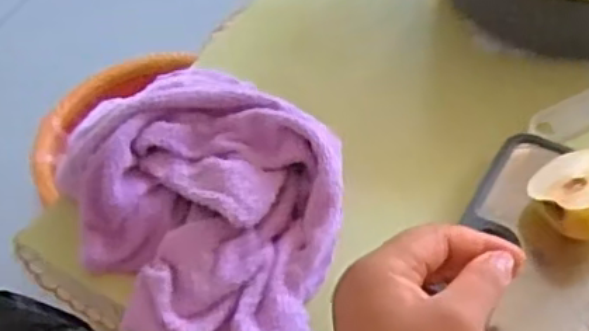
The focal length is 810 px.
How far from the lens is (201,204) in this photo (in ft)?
1.524

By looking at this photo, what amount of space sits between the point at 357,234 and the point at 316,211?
0.265ft

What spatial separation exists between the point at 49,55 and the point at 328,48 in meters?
1.314

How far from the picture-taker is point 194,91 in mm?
501

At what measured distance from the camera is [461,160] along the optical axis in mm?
560

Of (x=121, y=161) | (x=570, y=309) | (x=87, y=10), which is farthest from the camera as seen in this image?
(x=87, y=10)

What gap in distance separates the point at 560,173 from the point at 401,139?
145 mm

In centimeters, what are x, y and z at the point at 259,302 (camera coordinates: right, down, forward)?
(-2.0, 7.6, 44.7)

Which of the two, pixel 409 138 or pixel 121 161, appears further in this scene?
pixel 409 138

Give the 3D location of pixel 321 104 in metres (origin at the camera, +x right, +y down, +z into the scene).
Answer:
(0.020, -0.045, 0.601)

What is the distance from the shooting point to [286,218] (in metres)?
0.475

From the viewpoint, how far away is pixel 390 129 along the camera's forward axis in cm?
58.3

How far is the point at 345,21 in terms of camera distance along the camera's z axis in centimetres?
62.6

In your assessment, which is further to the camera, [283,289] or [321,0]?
[321,0]

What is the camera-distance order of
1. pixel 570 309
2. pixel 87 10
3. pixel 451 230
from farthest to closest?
pixel 87 10, pixel 570 309, pixel 451 230

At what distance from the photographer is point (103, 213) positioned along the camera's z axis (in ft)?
1.580

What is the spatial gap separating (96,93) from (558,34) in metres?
0.525

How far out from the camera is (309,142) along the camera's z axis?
0.468 meters

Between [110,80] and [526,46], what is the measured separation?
0.504 metres

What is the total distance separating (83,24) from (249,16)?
129.8cm

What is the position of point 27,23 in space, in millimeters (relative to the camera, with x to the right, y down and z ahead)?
(-575, -307, 1755)

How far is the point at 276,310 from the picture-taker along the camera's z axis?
1.464ft
